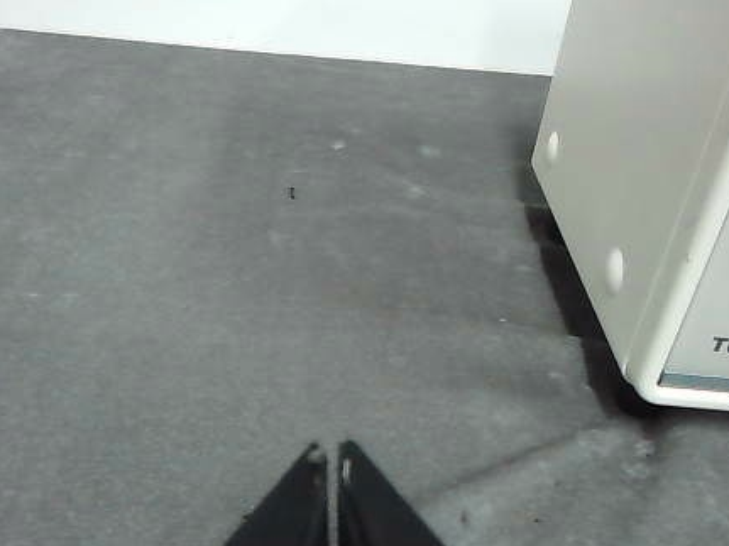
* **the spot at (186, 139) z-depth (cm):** 51.2
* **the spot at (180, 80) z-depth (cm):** 60.8
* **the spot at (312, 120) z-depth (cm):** 56.1
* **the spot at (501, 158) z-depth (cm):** 53.6
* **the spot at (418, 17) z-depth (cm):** 67.7
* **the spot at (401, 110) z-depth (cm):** 59.6
